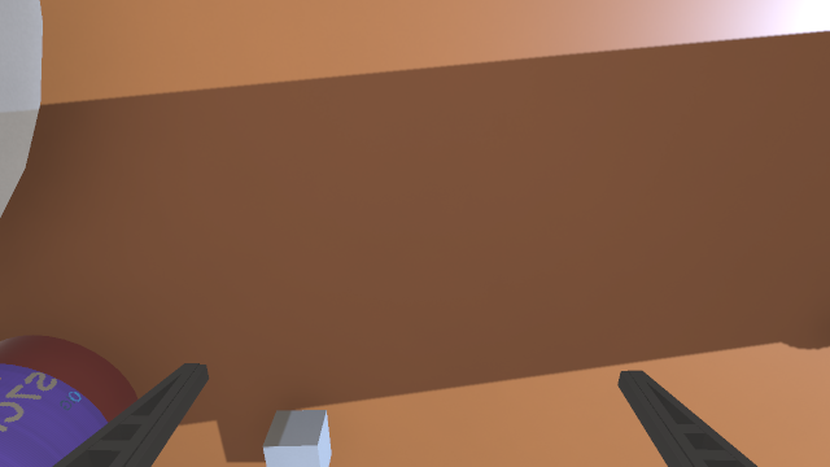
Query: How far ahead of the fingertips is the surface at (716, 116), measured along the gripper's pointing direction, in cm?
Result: 3.1 cm.
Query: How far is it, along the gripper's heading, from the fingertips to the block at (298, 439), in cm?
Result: 2.0 cm.
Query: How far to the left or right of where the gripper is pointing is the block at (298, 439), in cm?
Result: 4.0 cm left.
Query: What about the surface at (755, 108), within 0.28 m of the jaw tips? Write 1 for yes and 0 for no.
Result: 1
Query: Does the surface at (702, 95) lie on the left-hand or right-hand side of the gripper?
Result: Right.
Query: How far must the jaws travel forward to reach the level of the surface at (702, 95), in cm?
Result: 3.1 cm.
